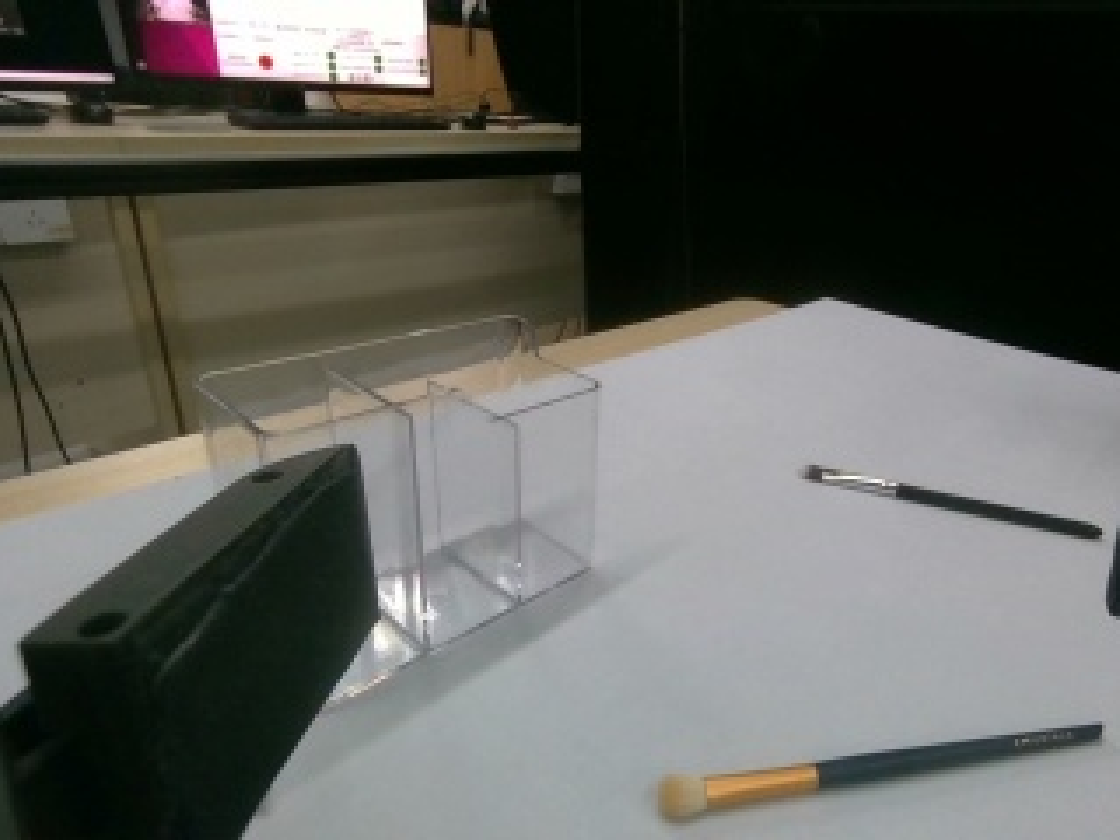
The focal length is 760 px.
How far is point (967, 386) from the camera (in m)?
0.576
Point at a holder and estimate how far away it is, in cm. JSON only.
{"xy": [467, 418], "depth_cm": 25.1}
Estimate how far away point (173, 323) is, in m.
1.349
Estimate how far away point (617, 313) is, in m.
1.646
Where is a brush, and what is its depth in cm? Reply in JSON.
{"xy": [694, 796], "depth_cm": 22.2}
